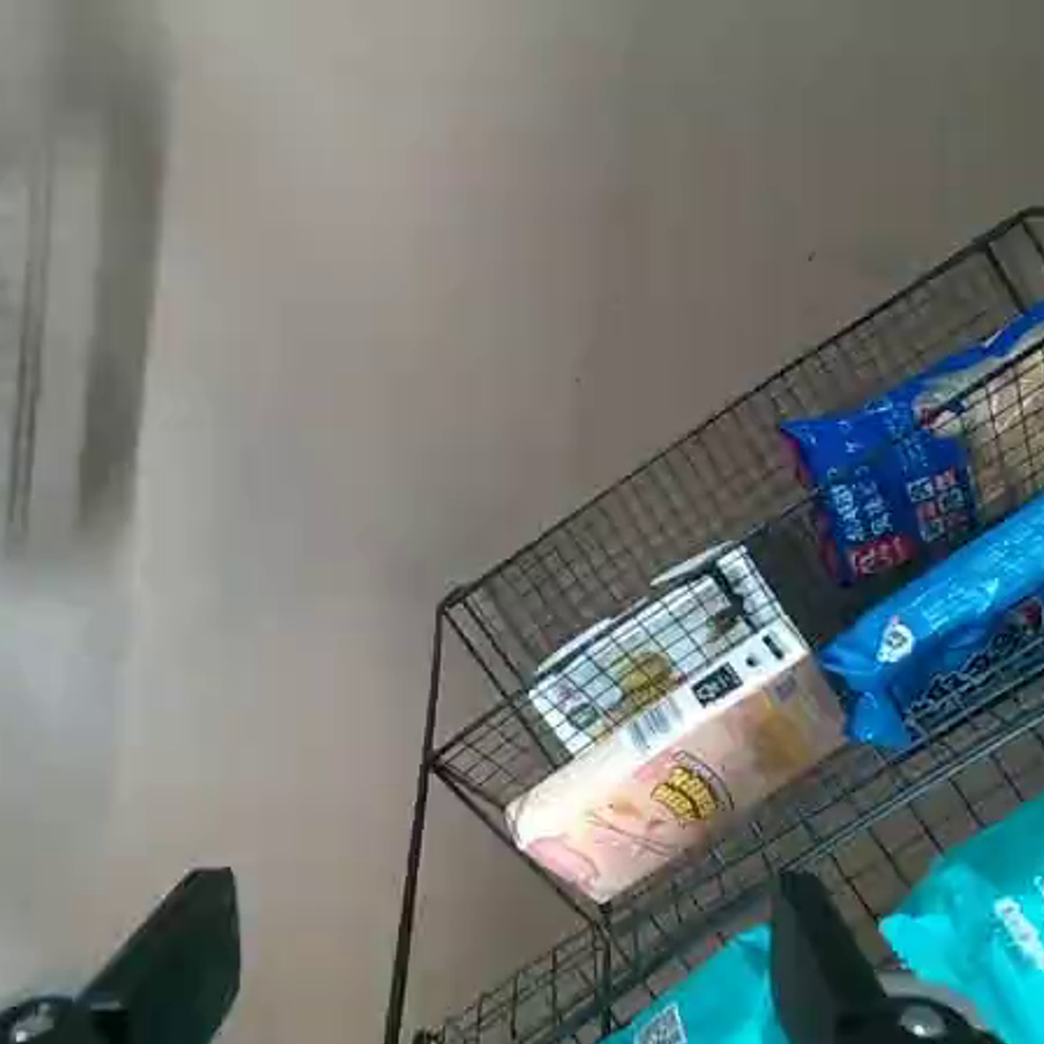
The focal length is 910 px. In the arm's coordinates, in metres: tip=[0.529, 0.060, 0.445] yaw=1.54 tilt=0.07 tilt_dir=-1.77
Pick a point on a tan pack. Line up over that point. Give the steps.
Tan pack: at (672, 749)
Spot straight below the gripper: (596, 576)
Offset right in the picture ≈ 0.040 m
Offset up in the picture ≈ -0.052 m
Picture right, in the arm's axes = (cos(yaw), sin(yaw)) = (cos(1.54), sin(1.54)) = (0.031, 1.000)
Picture up, in the arm's axes = (-sin(yaw), cos(yaw)) = (-1.000, 0.031)
Move = offset right × picture right + offset up × picture up = 0.040 × (0.031, 1.000) + (-0.052) × (-1.000, 0.031) = (0.053, 0.038) m
Target = tip + move = (0.529, 0.060) + (0.053, 0.038) = (0.582, 0.098) m
Length of the move = √(0.053² + 0.038²) = 0.065 m
Already lined up (within 0.02 m)? 0.065 ≥ 0.02, so no
